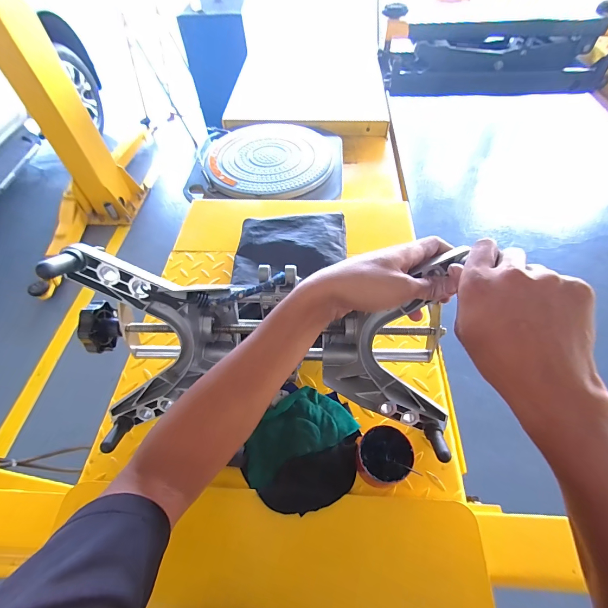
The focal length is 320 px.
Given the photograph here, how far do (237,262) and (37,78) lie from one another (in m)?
2.46

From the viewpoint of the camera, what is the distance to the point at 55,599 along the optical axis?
186 mm

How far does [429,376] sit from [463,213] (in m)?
2.35

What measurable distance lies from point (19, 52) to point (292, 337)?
2738 millimetres

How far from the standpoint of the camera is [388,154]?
3.247 feet

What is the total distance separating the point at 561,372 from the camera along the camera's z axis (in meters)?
0.22

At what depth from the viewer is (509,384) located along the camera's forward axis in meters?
0.24

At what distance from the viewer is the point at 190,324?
40.8 centimetres

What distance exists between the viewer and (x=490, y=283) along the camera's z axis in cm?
24.9

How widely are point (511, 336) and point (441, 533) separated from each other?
0.881 feet

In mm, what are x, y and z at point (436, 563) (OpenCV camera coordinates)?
(149, 291, 343)

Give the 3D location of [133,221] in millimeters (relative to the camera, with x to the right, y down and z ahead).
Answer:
(-1320, -638, 2569)

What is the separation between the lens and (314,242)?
0.60 meters

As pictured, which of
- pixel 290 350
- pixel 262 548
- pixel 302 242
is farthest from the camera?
pixel 302 242

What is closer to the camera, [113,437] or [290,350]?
[290,350]

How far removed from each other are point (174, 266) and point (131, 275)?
29.3 centimetres

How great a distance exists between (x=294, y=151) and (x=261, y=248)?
1.355 ft

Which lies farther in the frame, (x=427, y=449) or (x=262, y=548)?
(x=427, y=449)

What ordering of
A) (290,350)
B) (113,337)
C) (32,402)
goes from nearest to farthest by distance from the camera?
(290,350)
(113,337)
(32,402)

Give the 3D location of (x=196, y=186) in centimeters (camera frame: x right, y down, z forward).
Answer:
(-27.0, -29.5, 83.8)

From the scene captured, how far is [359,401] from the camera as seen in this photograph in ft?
1.36

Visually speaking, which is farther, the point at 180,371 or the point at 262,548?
the point at 180,371

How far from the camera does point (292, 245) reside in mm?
602
